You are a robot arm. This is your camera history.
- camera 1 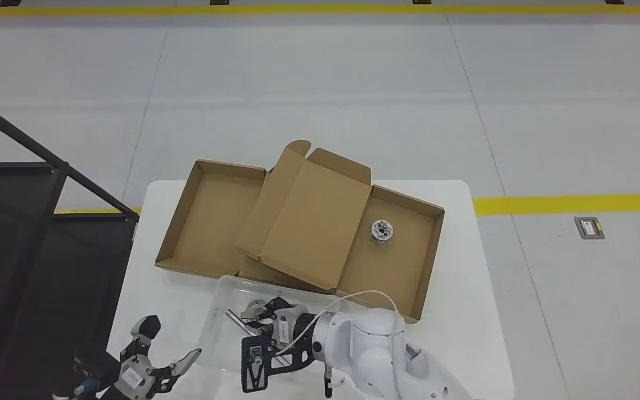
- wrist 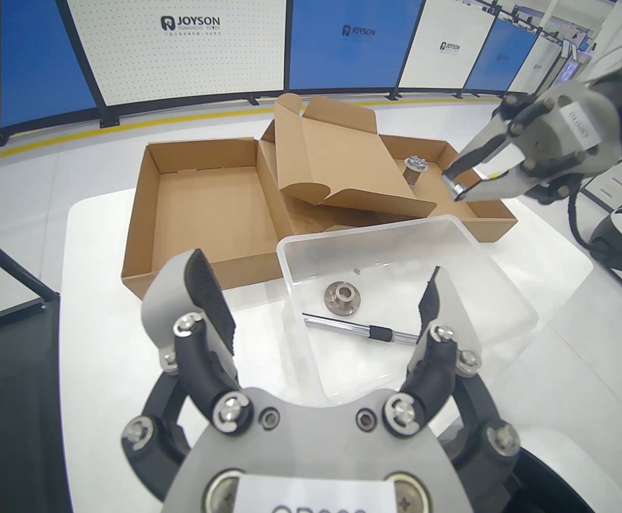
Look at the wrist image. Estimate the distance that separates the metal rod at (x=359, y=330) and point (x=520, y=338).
28.1 cm
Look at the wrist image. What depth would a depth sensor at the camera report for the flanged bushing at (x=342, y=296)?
36.2 cm
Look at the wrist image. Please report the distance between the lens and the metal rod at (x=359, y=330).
33.5 cm
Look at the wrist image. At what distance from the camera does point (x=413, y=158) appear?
54.3 cm
